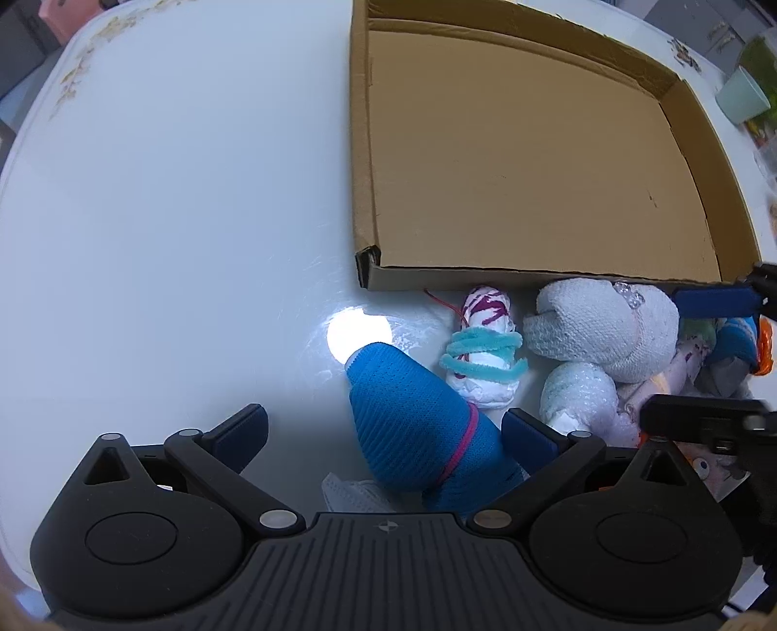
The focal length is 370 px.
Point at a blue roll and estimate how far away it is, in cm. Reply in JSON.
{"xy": [418, 427], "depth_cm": 13.5}
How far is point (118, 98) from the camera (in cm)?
17.4
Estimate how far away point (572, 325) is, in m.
0.14
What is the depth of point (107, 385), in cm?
14.8
